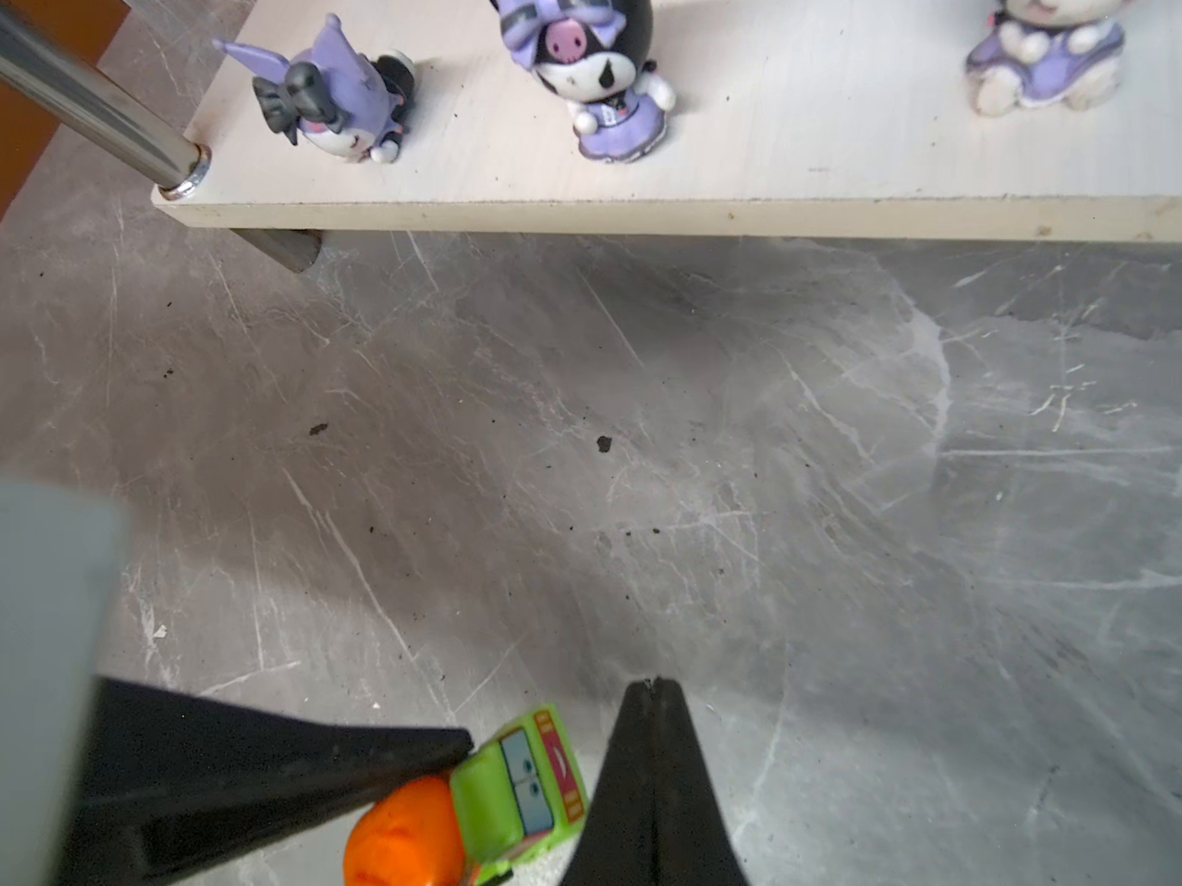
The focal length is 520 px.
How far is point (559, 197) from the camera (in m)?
0.174
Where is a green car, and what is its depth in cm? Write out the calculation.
Pixel: (519, 795)
Opposite edges: (458, 817), (578, 771)
Size in pixels = sqrt((578 - 458)^2 + (817 - 771)^2) = 129 px
Real size ≈ 2.9 cm
Depth = focal length * real size / size in pixels = 520 * 2.9 / 129 = 11.7 cm
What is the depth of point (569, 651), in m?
0.191
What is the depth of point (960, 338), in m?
0.187
